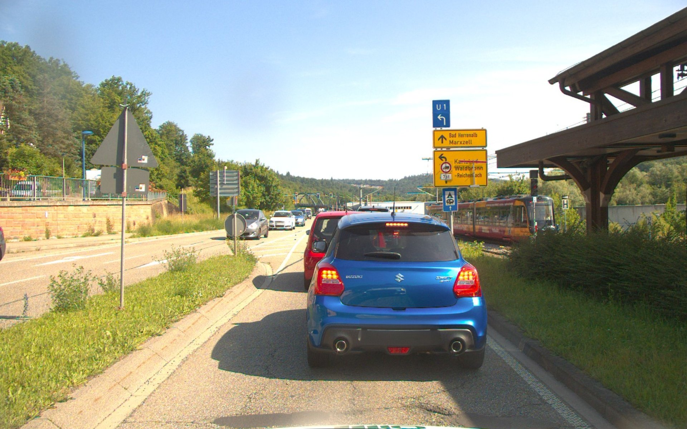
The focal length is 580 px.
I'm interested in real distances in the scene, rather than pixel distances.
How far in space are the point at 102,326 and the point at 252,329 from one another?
1.84 metres

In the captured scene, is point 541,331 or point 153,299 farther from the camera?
point 153,299

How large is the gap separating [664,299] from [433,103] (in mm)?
13215

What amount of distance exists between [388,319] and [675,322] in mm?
4012

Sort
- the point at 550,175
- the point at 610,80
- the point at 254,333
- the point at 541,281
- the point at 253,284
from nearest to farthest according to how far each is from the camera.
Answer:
1. the point at 254,333
2. the point at 541,281
3. the point at 253,284
4. the point at 610,80
5. the point at 550,175

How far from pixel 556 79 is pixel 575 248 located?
16.1 ft

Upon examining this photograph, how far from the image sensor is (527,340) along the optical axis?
650cm

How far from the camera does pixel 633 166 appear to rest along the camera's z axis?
1307 cm

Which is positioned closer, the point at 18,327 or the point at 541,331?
the point at 541,331

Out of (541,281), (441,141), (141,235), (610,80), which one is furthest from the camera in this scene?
(141,235)

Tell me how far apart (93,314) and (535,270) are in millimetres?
7597

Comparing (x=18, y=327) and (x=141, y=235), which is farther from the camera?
(x=141, y=235)

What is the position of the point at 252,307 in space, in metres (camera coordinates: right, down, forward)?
(-1.53, 1.46, 9.16)

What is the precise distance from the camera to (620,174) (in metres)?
13.1

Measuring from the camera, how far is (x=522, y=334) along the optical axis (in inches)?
263

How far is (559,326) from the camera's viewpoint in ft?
22.1

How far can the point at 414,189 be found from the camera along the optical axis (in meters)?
19.3

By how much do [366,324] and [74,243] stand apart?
20674mm

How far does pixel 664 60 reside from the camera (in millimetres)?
10454

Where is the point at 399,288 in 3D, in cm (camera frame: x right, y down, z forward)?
(46, 67, 522)

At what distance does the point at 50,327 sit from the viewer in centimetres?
637

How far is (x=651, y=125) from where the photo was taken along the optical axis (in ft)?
27.6

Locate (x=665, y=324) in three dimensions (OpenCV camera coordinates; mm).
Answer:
(3799, 1295, 6933)
